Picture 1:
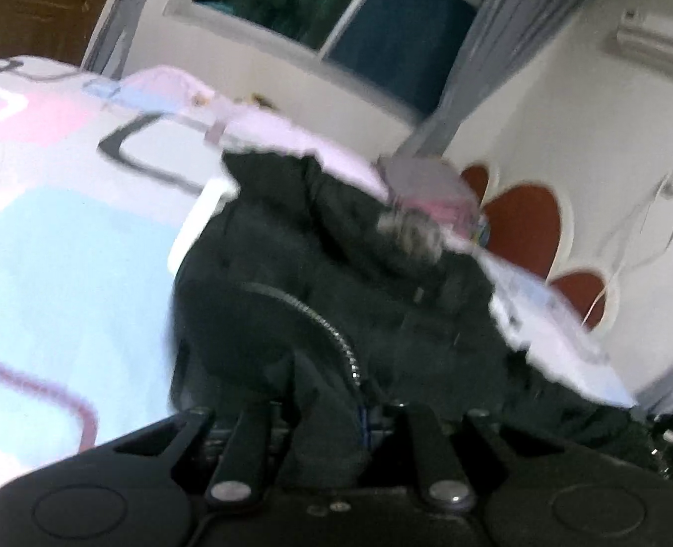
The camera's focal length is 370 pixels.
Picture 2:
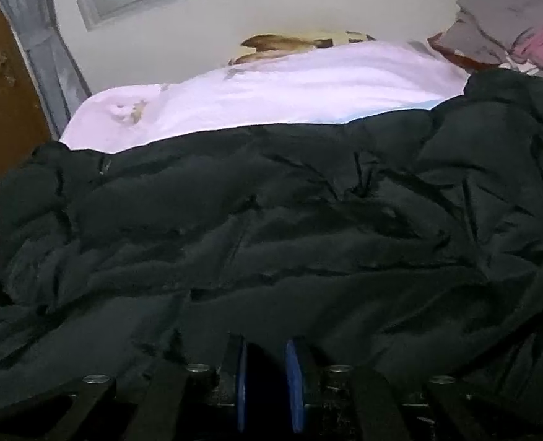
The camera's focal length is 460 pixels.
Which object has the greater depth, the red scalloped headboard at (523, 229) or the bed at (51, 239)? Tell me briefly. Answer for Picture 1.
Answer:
Looks like the red scalloped headboard.
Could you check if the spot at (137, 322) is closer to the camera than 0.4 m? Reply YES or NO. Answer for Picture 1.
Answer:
YES
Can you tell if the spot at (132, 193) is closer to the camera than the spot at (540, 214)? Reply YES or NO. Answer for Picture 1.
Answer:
YES
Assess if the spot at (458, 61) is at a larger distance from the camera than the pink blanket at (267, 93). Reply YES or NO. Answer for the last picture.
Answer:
YES
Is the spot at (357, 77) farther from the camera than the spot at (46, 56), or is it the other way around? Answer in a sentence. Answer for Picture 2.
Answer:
The spot at (46, 56) is the farther one.
